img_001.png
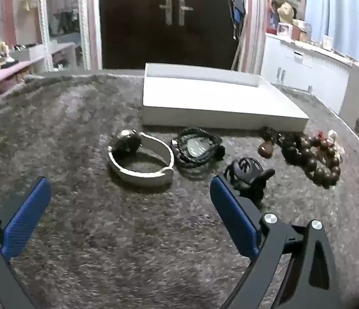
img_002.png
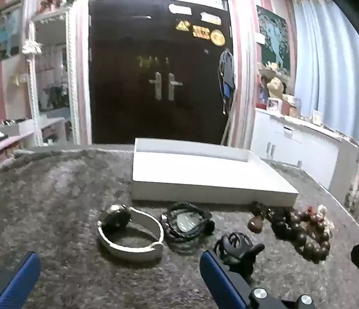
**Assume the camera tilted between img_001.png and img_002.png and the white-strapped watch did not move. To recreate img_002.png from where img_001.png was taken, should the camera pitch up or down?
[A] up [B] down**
[A] up

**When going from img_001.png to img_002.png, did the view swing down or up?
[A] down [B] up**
[B] up

